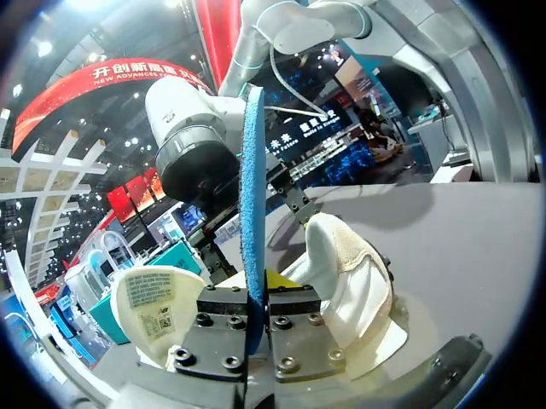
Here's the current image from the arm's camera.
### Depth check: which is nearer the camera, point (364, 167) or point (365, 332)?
point (365, 332)

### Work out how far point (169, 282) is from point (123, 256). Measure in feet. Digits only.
20.8

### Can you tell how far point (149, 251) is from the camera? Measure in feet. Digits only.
15.8

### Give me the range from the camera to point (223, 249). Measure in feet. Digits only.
2.6

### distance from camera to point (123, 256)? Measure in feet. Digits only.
13.9

